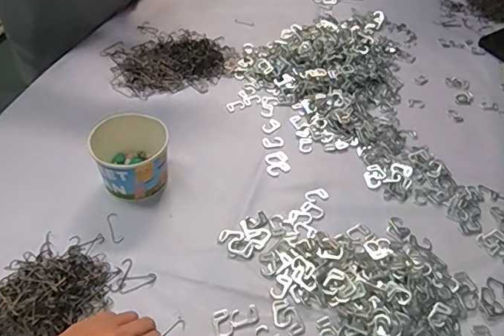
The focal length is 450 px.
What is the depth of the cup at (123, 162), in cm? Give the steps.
Endpoints: (127, 113), (128, 200)
Actual size ≈ 11.2 cm
Size in the image = sqrt((128 - 127)^2 + (200 - 113)^2) = 87 px
Depth = focal length * actual size / size in the image = 450 * 11.2 / 87 = 57.9 cm
